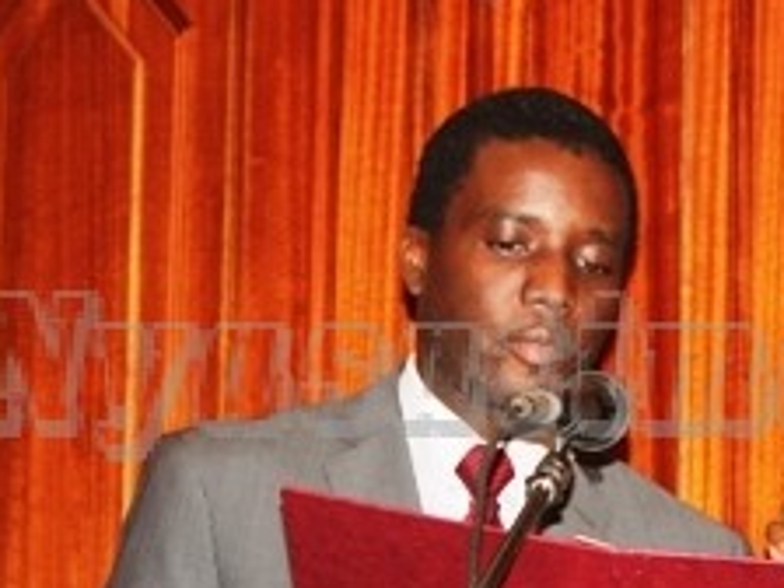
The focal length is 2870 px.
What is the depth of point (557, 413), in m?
2.225
